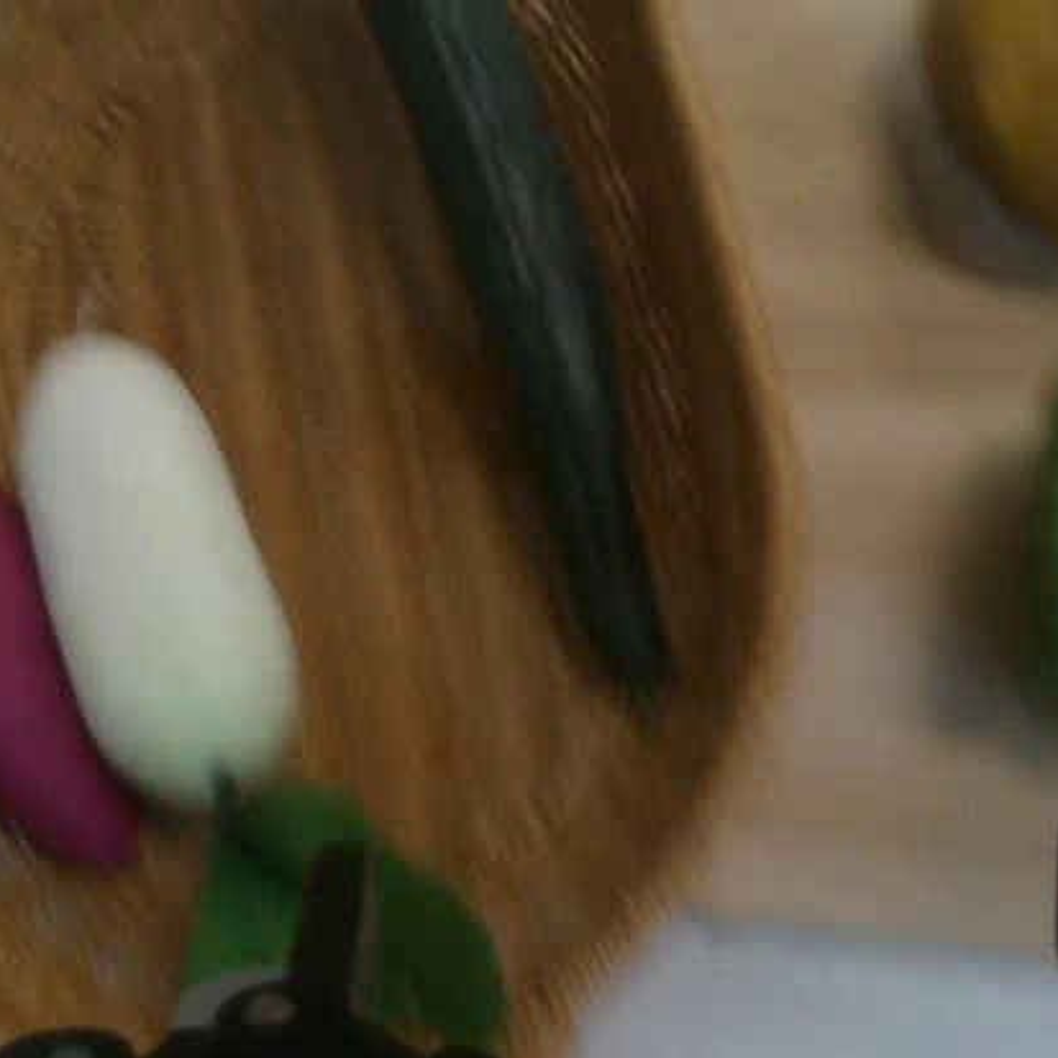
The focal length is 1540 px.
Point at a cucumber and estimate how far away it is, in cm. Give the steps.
Position in the image: (457, 57)
Edges: (496, 352), (607, 313)
Apparent span = √((607 − 496)² + (352 − 313)²) = 118 px
Real span ≈ 3.0 cm
Depth = focal length × real span / apparent span = 1540 × 3.0 / 118 = 39.2 cm
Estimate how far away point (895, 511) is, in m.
0.427
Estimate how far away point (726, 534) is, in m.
0.388
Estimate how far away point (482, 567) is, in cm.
44.2
